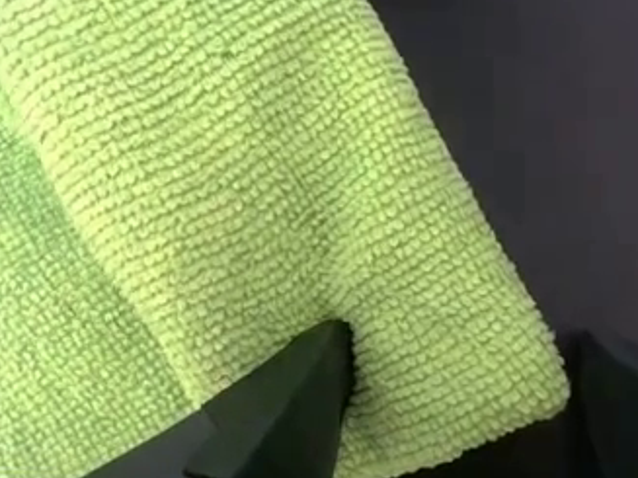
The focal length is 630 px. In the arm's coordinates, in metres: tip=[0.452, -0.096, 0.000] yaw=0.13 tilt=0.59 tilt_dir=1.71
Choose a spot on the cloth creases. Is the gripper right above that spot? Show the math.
Cloth creases: pixel (328, 268)
Spot straight below the gripper: (463, 368)
Error right in the image ≈ -0.022 m
Error up in the image ≈ 0.015 m
Image right, in the arm's axes = (cos(yaw), sin(yaw)) = (cos(0.13), sin(0.13)) = (0.992, 0.130)
Image up, in the arm's axes = (-sin(yaw), cos(yaw)) = (-0.130, 0.992)
Move = error right × image right + error up × image up = -0.022 × (0.992, 0.130) + 0.015 × (-0.130, 0.992) = (-0.024, 0.012) m
Goal = tip + move = (0.452, -0.096) + (-0.024, 0.012) = (0.428, -0.084) m
Length of the move = √((-0.024)² + 0.012²) = 0.027 m
Lined up (within 0.02 m)? 0.027 ≥ 0.02, so no
